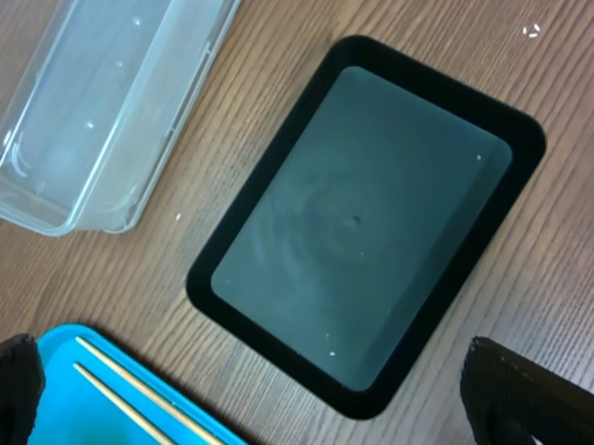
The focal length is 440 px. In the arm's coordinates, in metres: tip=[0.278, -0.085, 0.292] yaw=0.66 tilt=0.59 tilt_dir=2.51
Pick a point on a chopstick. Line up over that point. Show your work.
Chopstick: pixel (179, 415)
Going straight down, the gripper lands at: (312, 284)
Offset right in the image ~ -0.119 m
Offset up in the image ~ -0.117 m
Image right, in the arm's axes = (cos(yaw), sin(yaw)) = (cos(0.66), sin(0.66)) = (0.790, 0.613)
Image up, in the arm's axes = (-sin(yaw), cos(yaw)) = (-0.613, 0.790)
Move = offset right * image right + offset up * image up = -0.119 * (0.790, 0.613) + (-0.117) * (-0.613, 0.790) = (-0.022, -0.165) m
New position = tip + move = (0.278, -0.085) + (-0.022, -0.165) = (0.256, -0.250) m
Distance to move = sqrt((-0.022)**2 + (-0.165)**2) = 0.166 m
Lined up already (within 0.02 m)? 0.166 >= 0.02, so no
